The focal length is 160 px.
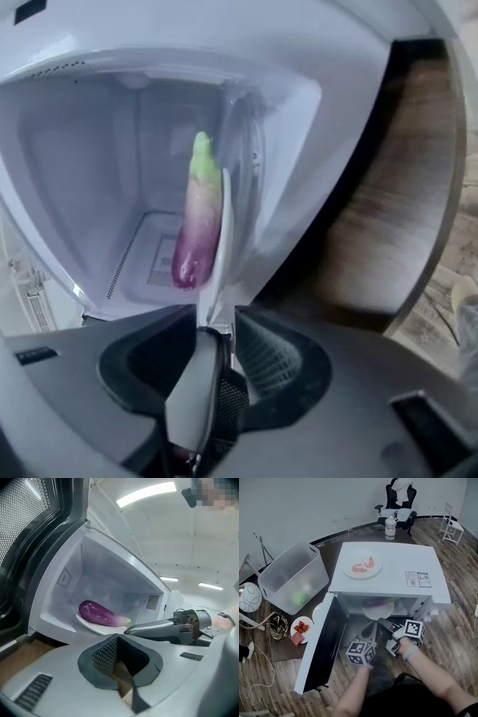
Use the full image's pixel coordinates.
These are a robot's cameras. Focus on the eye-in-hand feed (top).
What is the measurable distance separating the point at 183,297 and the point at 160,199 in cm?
23.0

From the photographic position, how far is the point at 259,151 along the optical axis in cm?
11.7

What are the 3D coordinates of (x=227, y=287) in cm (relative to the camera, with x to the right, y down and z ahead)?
(-1.1, 4.9, 16.2)

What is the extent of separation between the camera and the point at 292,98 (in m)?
0.068

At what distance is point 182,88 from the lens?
20.0 cm

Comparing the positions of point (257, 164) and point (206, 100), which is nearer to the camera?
point (257, 164)

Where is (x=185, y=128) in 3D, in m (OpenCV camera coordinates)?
(-0.095, -0.207, 0.256)

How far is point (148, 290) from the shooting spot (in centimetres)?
25.3

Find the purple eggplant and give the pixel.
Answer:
(197, 220)

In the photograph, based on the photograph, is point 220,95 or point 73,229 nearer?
point 73,229

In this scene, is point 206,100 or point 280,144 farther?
point 206,100

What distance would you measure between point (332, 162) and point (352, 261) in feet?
0.190

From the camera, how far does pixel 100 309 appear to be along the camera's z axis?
7.37 inches

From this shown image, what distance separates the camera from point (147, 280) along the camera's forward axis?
0.269 metres

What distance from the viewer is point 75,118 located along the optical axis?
87mm

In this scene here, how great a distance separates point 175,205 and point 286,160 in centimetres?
34.1

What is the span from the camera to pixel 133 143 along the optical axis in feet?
0.768

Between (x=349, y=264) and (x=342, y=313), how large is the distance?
0.101ft
